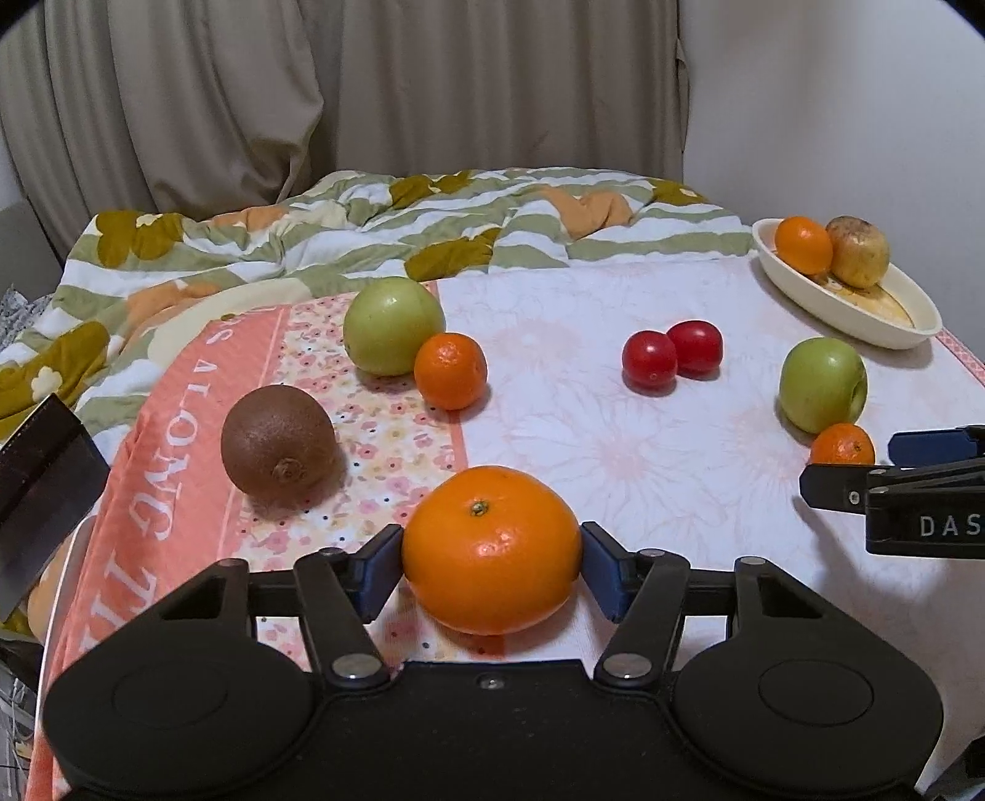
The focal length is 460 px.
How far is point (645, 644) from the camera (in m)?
0.068
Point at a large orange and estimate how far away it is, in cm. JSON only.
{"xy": [491, 549], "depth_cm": 12.2}
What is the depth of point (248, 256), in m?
0.769
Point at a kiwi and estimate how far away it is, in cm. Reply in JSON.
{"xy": [279, 438], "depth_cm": 17.1}
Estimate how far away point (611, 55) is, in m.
1.036
